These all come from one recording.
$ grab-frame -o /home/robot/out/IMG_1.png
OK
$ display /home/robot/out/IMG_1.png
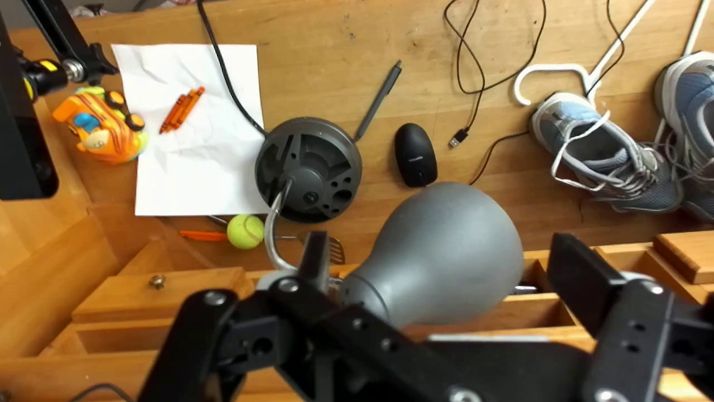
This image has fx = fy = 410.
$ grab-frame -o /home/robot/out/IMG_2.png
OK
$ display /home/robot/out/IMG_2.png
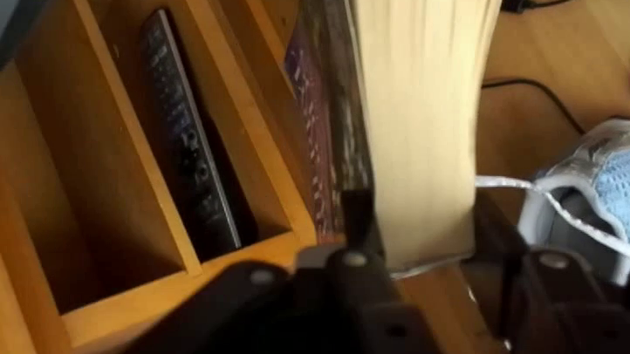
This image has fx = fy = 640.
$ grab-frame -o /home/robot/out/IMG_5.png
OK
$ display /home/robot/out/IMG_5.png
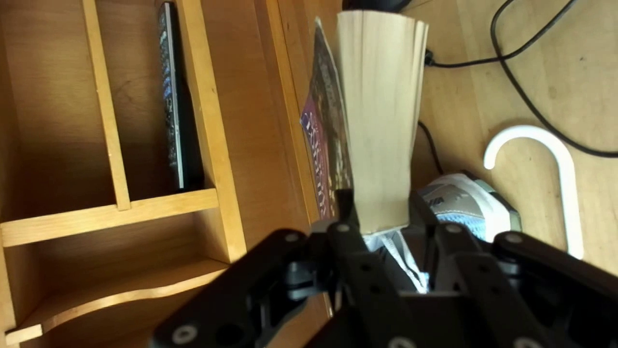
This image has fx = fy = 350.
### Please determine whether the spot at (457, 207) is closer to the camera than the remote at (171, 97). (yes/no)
Yes

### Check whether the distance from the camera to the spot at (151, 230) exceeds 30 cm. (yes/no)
Yes

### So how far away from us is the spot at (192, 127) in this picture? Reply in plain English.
The spot at (192, 127) is at a depth of 36.4 cm.

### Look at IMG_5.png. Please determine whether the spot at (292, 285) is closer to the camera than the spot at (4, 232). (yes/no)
Yes

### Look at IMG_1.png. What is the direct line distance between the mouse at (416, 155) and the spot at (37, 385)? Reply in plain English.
distance from the mouse at (416, 155) to the spot at (37, 385) is roughly 53.2 cm

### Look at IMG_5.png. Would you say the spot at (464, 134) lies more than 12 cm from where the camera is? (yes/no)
Yes

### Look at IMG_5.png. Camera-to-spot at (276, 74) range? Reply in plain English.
The scene depth at the spot at (276, 74) is 52.4 cm.

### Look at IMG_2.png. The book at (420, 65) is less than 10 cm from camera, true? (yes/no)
No

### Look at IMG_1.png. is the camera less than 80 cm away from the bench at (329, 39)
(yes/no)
Yes

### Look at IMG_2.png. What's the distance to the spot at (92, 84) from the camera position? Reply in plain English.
The distance from the camera to the spot at (92, 84) is 42.4 cm.

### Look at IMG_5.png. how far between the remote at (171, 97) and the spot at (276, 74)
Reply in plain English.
The distance of the remote at (171, 97) from the spot at (276, 74) is about 20.1 cm.

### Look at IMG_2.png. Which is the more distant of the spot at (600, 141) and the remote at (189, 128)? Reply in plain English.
Seen from the camera, of the spot at (600, 141) and the remote at (189, 128) the further one is the remote at (189, 128).

